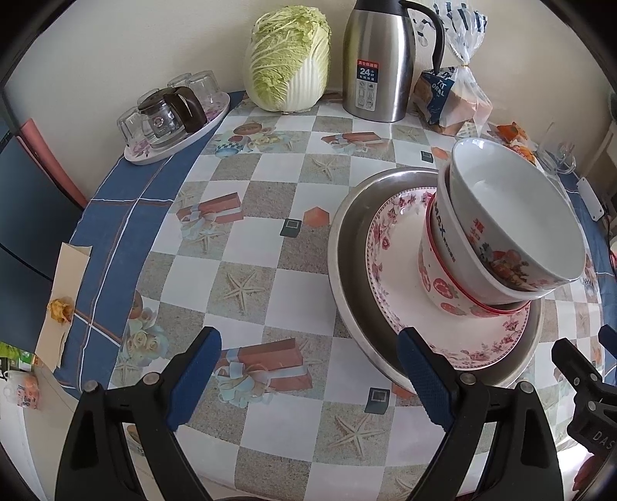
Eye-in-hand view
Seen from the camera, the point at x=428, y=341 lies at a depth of 0.16 m.
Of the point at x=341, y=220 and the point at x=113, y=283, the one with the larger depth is the point at x=113, y=283.
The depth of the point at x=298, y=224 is 0.26 m.
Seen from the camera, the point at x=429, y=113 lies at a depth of 0.32 m.
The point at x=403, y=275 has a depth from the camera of 0.20 m.
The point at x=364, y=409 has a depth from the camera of 0.18 m.
